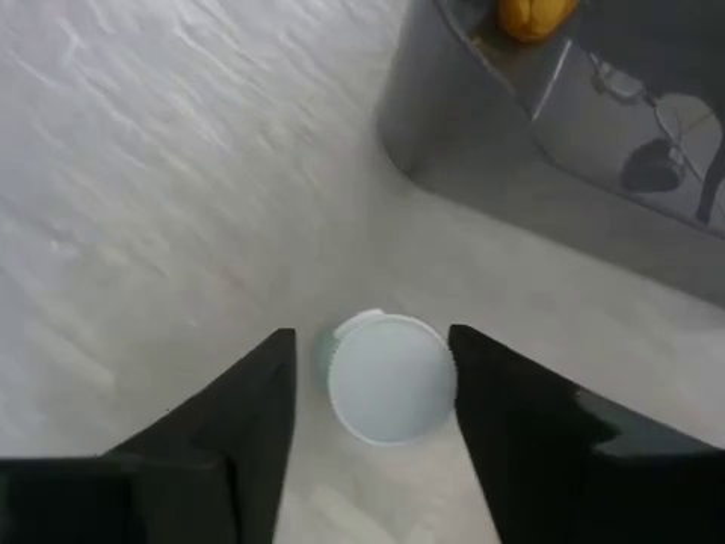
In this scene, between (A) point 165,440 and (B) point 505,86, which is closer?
(A) point 165,440

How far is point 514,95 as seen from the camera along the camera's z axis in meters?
0.089

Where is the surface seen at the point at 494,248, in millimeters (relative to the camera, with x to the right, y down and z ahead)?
(44, -8, 169)

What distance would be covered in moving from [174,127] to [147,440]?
4.83 inches

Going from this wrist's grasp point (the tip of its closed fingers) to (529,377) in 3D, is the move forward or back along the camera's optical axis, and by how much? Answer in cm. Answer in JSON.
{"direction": "back", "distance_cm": 2.9}

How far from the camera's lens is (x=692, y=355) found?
17.8cm

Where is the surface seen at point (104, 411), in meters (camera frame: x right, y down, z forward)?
(-0.078, 0.042, 0.145)

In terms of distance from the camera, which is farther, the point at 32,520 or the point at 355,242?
the point at 355,242

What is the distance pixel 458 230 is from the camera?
16.8 centimetres

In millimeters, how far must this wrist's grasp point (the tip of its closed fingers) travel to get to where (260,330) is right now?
58

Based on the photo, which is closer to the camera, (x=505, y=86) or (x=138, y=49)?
(x=505, y=86)

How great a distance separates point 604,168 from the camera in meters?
0.179

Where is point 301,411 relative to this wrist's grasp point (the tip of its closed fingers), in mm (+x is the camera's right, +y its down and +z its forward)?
(-24, 26, 45)

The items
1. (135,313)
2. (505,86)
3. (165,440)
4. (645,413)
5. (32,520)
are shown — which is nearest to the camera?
(32,520)

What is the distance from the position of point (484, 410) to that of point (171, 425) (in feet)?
0.172

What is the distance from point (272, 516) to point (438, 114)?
0.291 feet

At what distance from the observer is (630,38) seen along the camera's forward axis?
18.5cm

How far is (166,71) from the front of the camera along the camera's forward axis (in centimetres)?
15.7

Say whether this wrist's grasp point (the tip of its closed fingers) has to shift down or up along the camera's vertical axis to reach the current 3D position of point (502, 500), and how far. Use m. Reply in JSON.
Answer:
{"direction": "down", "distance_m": 0.020}

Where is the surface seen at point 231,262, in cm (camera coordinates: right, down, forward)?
(-4.2, -0.3, 15.5)

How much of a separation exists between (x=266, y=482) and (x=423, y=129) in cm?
9.1

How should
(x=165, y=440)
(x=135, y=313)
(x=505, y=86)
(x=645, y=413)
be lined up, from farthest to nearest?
(x=645, y=413)
(x=135, y=313)
(x=505, y=86)
(x=165, y=440)

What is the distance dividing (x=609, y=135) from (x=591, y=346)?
2.98 inches

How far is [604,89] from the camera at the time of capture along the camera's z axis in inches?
7.14

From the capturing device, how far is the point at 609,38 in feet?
0.602

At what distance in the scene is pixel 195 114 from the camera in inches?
6.20
